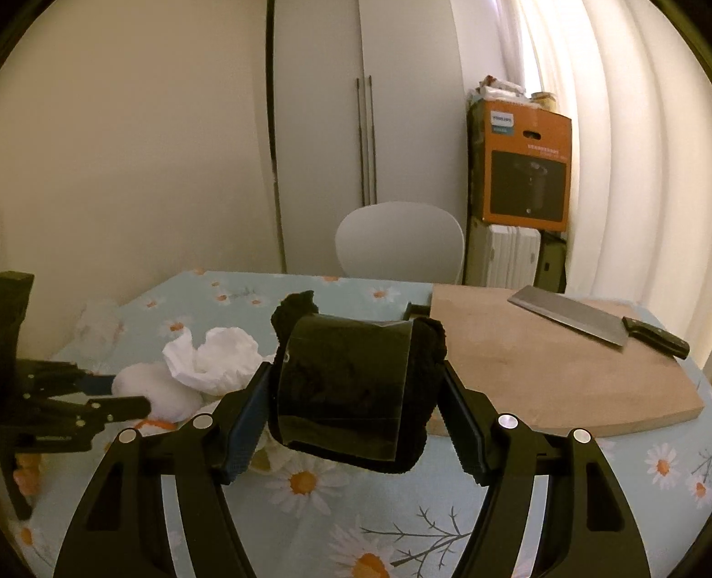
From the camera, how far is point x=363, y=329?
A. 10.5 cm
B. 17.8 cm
A.
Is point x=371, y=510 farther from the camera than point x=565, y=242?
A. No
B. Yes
A.
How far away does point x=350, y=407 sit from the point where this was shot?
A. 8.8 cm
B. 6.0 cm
A.
